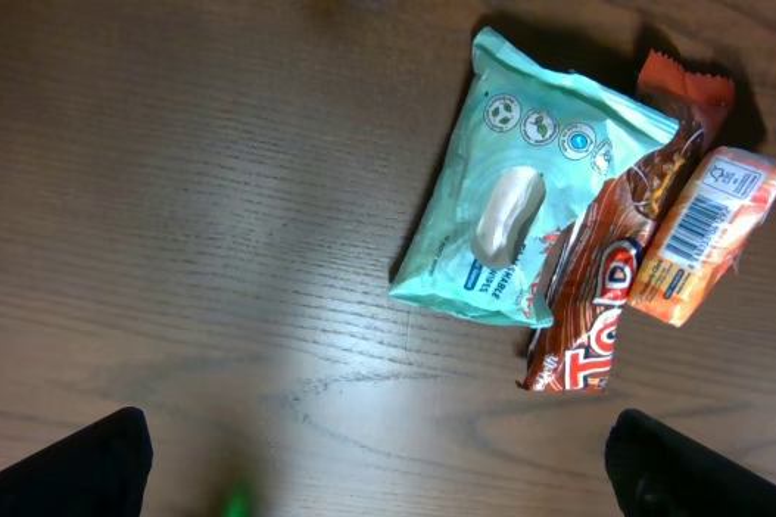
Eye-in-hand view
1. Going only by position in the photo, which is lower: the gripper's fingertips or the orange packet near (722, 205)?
the gripper's fingertips
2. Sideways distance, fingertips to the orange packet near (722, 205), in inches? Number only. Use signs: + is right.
+5.8
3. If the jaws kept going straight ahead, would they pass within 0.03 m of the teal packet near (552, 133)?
no
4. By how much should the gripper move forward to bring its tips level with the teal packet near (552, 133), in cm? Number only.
11.2
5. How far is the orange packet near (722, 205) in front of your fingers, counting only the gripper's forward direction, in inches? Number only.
4.8
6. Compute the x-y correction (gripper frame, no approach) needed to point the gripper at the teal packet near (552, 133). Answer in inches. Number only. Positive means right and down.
[+2.6, -1.5]
